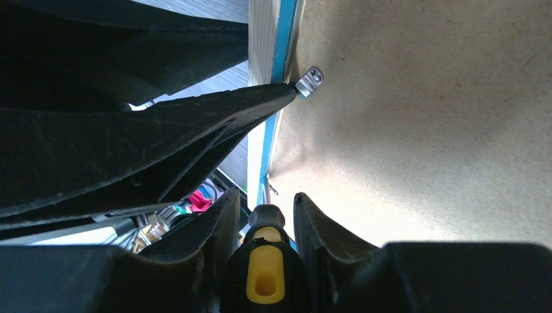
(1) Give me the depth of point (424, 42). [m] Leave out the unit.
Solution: 0.076
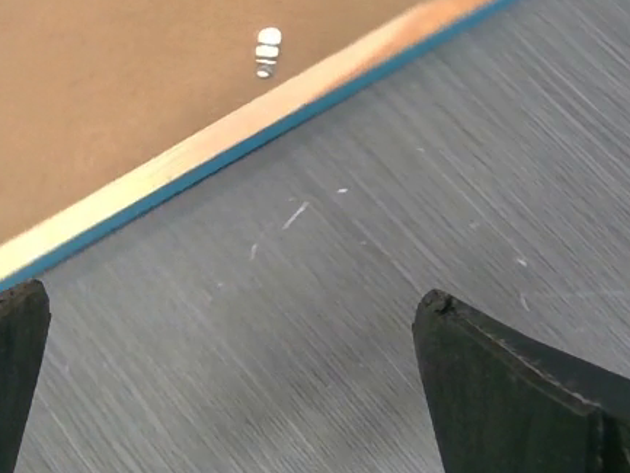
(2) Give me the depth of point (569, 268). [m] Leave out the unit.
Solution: 0.298
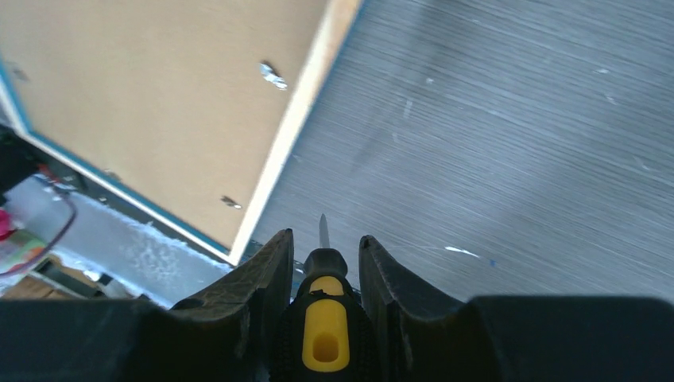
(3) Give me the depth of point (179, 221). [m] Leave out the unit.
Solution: 0.470
